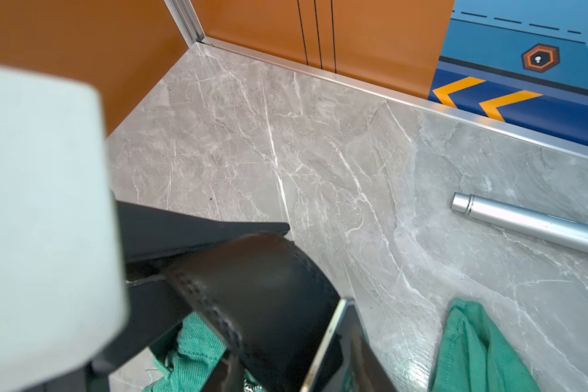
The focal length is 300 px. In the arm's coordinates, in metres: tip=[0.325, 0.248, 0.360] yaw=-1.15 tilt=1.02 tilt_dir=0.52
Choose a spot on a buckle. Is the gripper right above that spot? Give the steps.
Buckle: pixel (322, 362)
Where the gripper would land: (300, 353)
Offset right in the image ~ 0.007 m
Offset up in the image ~ -0.003 m
Image right, in the arm's axes = (cos(yaw), sin(yaw)) = (cos(-1.15), sin(-1.15)) = (0.408, -0.913)
Image up, in the arm's axes = (-sin(yaw), cos(yaw)) = (0.913, 0.408)
Move = offset right * image right + offset up * image up = 0.007 * (0.408, -0.913) + (-0.003) * (0.913, 0.408) = (0.000, -0.008) m
Goal = tip + move = (0.325, 0.248) + (0.000, -0.008) = (0.325, 0.240) m
Length of the move = sqrt(0.000**2 + (-0.008)**2) = 0.008 m
Lined up (within 0.02 m)? 0.008 < 0.02, so yes
